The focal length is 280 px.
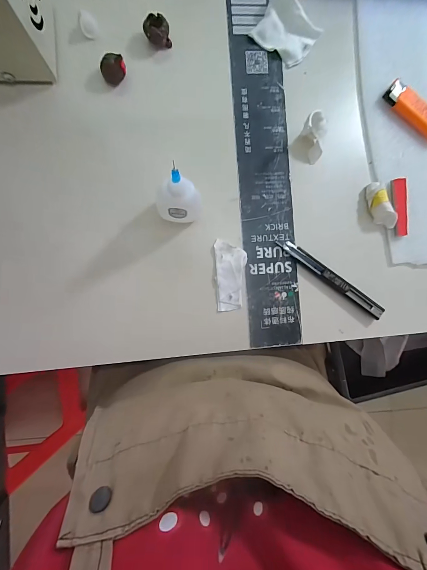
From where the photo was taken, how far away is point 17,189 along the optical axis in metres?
0.279

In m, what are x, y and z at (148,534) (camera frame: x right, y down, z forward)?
(-0.036, 0.136, 0.153)

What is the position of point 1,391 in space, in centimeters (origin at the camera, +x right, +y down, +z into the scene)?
(-39.2, 19.7, 51.7)

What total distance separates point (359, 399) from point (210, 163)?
1.056 m

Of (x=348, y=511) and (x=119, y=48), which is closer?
(x=348, y=511)

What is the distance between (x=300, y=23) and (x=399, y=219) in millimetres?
240

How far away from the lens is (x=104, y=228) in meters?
0.300

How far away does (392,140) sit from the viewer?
0.321m

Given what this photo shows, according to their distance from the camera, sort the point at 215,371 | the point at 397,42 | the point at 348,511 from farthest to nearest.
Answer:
the point at 397,42 → the point at 215,371 → the point at 348,511

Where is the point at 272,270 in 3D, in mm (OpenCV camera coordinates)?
(65, -16, 312)

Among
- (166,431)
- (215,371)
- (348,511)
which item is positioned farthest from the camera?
(215,371)

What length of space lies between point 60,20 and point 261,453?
0.433m

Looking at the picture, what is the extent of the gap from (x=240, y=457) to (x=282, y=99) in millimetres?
349

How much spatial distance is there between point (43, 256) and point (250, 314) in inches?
8.89

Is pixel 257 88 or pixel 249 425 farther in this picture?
pixel 257 88

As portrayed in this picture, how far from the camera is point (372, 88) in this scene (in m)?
0.319

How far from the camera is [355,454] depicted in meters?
0.185

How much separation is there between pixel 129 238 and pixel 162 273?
0.052 meters

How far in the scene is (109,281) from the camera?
31.3 centimetres

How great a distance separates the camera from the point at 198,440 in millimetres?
174

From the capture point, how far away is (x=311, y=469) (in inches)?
6.41

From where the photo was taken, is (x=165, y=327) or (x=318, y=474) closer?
(x=318, y=474)

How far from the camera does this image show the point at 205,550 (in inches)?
6.07
